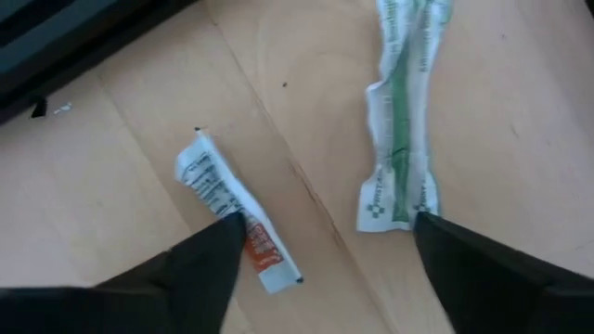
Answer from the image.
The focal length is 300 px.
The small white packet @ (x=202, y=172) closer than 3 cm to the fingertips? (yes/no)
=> No
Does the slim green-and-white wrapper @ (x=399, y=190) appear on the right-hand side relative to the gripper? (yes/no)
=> Yes
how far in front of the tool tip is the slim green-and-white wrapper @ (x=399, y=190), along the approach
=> 0.9 cm
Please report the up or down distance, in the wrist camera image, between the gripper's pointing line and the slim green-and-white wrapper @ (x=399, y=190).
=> Up: 0.9 cm
